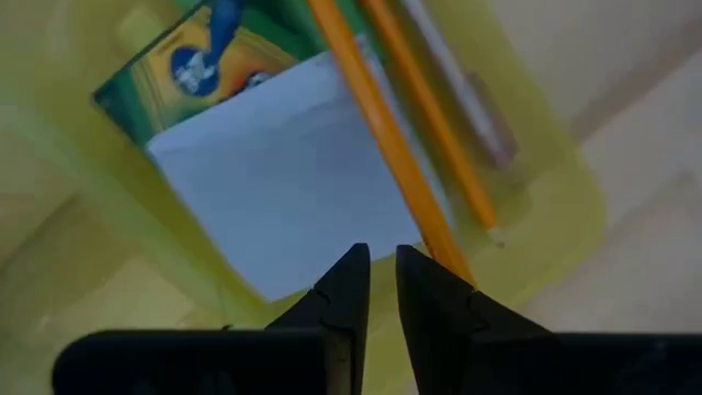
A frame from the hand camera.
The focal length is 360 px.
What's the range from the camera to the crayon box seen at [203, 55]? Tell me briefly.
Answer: Its depth is about 10.9 centimetres.
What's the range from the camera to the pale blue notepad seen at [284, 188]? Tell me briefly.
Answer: Its depth is about 12.1 centimetres.
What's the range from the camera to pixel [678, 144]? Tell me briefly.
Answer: Its depth is about 16.8 centimetres.
